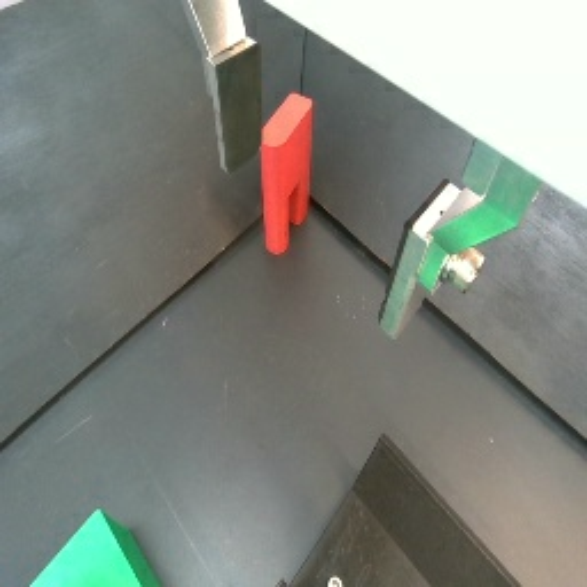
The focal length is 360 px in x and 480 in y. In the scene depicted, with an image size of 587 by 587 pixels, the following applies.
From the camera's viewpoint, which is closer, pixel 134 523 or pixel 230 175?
pixel 134 523

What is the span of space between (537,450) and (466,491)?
6.7cm

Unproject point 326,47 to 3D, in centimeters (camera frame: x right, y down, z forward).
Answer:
(4.4, -20.6, 39.4)

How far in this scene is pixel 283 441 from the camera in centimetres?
28.6

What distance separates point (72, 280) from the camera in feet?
0.978

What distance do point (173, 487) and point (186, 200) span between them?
0.193 m

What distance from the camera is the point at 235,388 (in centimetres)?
30.7

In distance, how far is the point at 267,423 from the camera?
0.960 feet

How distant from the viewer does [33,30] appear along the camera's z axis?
0.278m

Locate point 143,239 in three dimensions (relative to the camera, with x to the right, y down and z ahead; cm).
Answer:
(-13.0, -3.9, 32.6)

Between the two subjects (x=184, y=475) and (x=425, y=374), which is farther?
(x=425, y=374)

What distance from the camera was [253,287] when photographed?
35.5cm

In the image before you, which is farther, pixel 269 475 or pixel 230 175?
pixel 230 175

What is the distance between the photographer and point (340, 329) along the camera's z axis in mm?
333

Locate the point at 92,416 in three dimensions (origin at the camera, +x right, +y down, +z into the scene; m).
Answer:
(-0.161, 0.075, 0.296)

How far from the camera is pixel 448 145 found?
12.86 inches

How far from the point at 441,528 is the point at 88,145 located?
0.345 metres

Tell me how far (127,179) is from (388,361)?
261mm

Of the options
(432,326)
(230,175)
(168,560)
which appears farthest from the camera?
(230,175)

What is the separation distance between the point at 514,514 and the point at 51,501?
0.343m

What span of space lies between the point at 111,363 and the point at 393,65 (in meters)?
0.312

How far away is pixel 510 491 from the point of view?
0.267m

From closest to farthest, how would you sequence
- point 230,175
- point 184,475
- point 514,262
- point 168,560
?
point 168,560 → point 184,475 → point 514,262 → point 230,175
